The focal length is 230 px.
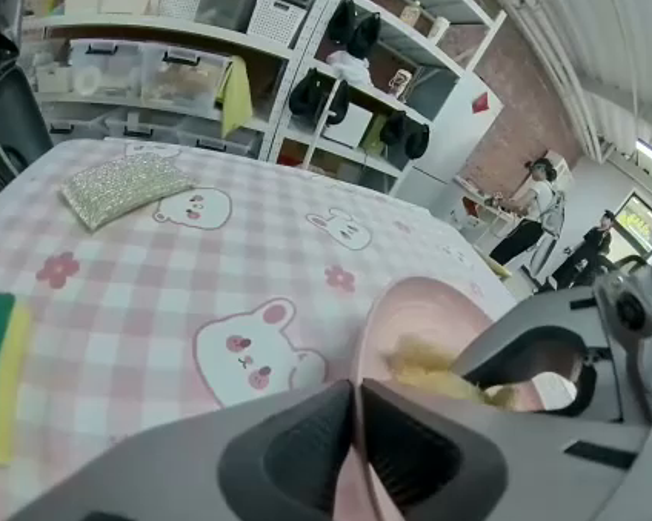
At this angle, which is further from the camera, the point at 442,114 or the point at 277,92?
the point at 442,114

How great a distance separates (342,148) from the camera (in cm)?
145.9

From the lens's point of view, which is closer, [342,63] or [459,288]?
[459,288]

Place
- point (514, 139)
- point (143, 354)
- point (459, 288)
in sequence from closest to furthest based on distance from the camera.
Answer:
1. point (143, 354)
2. point (459, 288)
3. point (514, 139)

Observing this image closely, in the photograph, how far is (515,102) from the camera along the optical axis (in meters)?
1.881

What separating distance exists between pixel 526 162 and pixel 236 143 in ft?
12.281

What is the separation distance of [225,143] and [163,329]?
1.343 meters

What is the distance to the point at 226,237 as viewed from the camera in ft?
0.706

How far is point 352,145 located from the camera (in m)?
1.483

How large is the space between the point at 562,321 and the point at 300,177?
0.385m

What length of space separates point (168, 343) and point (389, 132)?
1612 millimetres

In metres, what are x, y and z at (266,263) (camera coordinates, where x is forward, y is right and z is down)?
(0.212, -0.055, 0.003)

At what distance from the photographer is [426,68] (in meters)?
1.483

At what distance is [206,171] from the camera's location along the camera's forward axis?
0.944ft

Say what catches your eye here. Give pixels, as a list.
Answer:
- sponge (429, 368)
- pink plate (429, 315)

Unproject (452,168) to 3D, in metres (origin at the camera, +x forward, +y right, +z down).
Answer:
(1.761, 1.085, -0.812)

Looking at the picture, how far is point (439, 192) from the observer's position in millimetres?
1937

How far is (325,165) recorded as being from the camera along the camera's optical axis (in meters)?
1.930
